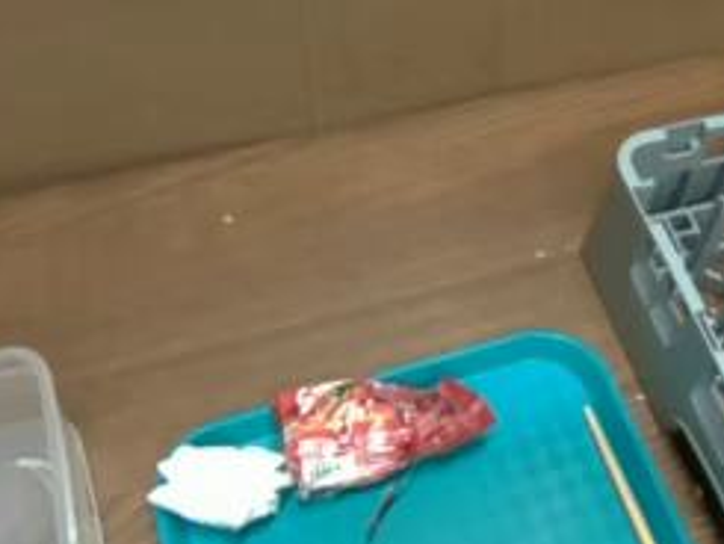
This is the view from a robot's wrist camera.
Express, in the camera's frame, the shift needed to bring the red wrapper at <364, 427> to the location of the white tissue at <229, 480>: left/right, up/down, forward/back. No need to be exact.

Left: 76mm, down: 30mm, back: 33mm

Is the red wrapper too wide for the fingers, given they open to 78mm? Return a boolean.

False

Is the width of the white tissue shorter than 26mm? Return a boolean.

False

